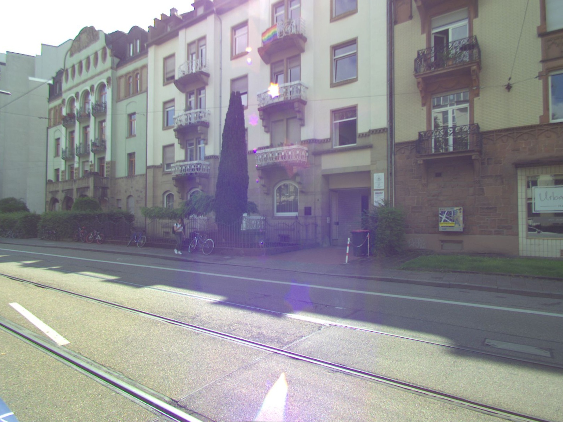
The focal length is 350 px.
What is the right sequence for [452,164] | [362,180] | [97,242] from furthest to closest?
[97,242], [362,180], [452,164]

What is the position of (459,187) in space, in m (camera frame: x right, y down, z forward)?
(7.66, -0.97, 15.85)

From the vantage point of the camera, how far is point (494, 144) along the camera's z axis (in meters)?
15.2

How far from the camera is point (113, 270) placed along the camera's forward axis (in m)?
10.6

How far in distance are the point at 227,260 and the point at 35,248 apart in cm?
1418

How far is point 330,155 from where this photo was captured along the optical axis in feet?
62.3

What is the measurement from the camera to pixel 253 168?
2226 cm

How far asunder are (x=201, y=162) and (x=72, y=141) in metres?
22.3

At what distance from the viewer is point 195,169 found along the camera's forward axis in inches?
948

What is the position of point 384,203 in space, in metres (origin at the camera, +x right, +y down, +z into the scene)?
(4.81, -0.37, 16.87)

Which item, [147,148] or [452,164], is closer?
[452,164]

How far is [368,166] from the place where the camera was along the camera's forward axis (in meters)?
17.8

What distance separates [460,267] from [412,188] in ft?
22.4

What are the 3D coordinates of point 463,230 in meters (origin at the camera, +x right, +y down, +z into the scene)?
(7.65, 0.78, 15.42)

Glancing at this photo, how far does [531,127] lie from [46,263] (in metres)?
19.2

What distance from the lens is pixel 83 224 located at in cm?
2374

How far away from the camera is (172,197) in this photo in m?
27.9

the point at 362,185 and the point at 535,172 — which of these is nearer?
the point at 535,172

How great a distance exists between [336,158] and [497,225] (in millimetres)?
7754

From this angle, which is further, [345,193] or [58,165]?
[58,165]

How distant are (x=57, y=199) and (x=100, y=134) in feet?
25.4

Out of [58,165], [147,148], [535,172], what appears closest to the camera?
[535,172]

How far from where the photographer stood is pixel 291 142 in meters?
20.5
